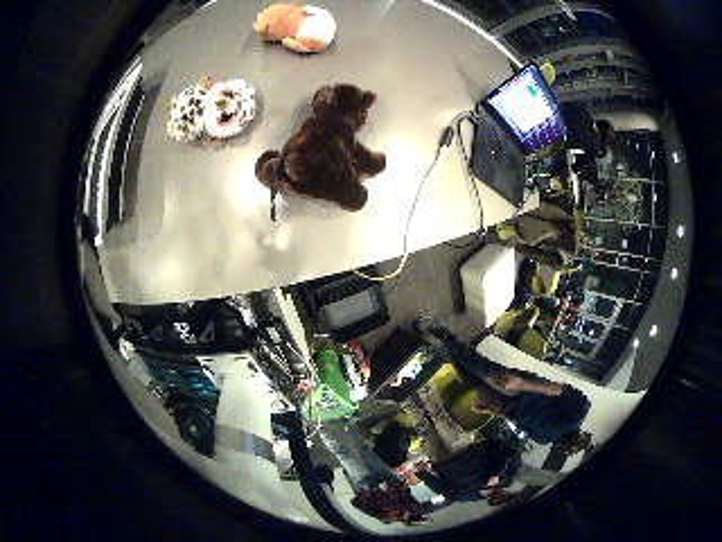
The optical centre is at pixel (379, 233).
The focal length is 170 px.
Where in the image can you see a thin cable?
(414, 204)

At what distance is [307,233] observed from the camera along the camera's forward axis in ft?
0.900

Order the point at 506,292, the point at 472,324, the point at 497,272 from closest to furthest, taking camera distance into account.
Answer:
the point at 497,272
the point at 506,292
the point at 472,324

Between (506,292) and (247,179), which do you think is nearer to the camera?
(247,179)

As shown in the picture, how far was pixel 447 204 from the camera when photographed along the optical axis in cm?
39.8

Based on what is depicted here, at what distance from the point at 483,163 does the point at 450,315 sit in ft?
4.814

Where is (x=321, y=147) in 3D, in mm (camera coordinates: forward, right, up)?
(170, -69, 87)

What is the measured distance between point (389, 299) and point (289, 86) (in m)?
1.209

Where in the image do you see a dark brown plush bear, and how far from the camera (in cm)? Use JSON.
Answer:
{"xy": [326, 150], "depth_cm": 17.3}

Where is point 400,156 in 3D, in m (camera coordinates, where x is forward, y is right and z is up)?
(0.334, 0.033, 0.144)

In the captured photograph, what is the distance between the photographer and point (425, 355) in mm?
1013

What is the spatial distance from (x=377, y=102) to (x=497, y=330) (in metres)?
3.039

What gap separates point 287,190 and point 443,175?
33.8cm

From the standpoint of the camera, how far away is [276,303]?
0.542m

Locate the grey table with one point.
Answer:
(192, 242)

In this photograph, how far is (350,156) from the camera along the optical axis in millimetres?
213

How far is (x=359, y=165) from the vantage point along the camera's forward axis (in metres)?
0.247

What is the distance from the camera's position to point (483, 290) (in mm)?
1115

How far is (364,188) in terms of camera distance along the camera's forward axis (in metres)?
0.249

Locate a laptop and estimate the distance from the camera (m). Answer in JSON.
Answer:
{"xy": [517, 118], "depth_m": 0.415}

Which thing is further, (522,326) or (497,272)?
(522,326)
